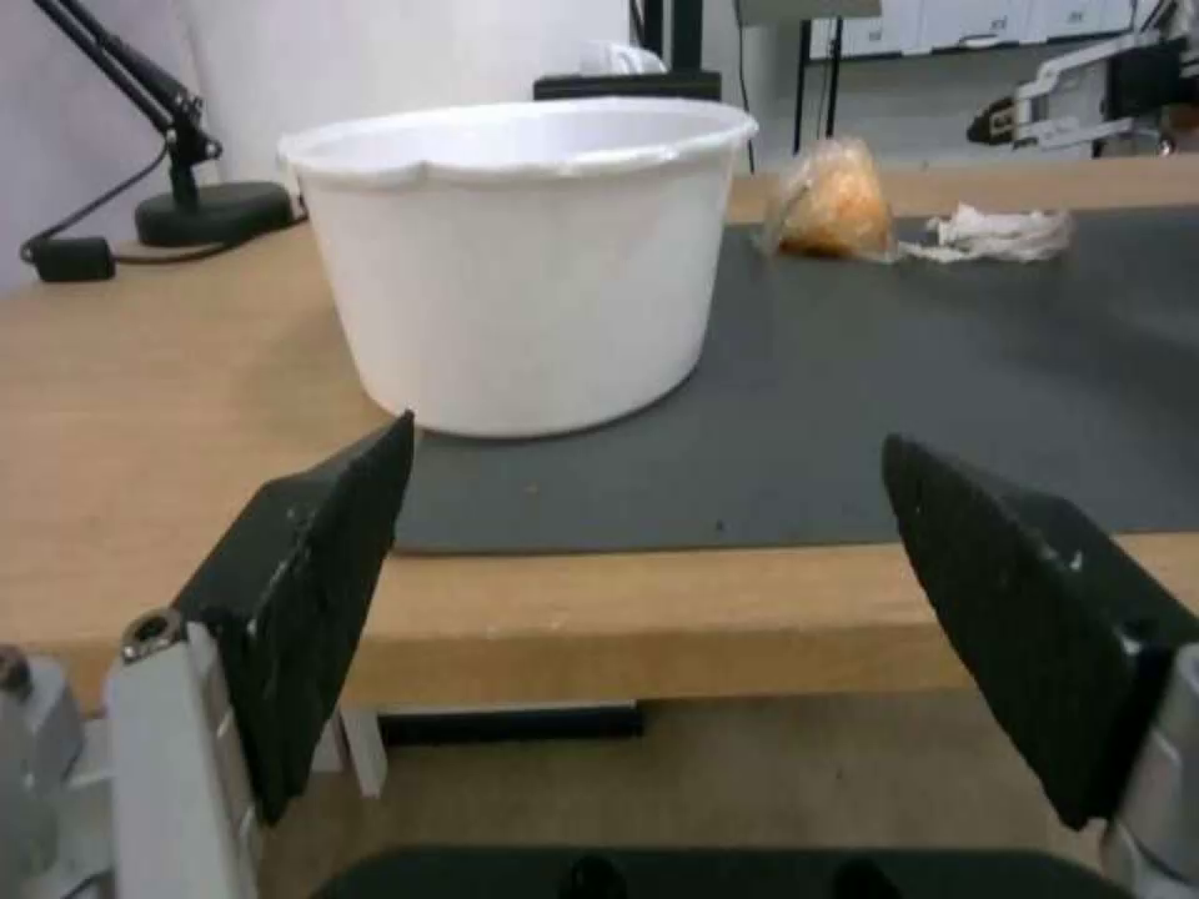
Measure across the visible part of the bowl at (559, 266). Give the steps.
Real span ~ 17.9 cm
Opposite edges: (330, 282), (719, 256)
Span in pixels = sqrt((719 - 330)**2 + (282 - 256)**2) = 390 px
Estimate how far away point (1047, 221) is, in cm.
43.4
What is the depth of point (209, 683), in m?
0.07
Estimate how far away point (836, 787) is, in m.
1.06
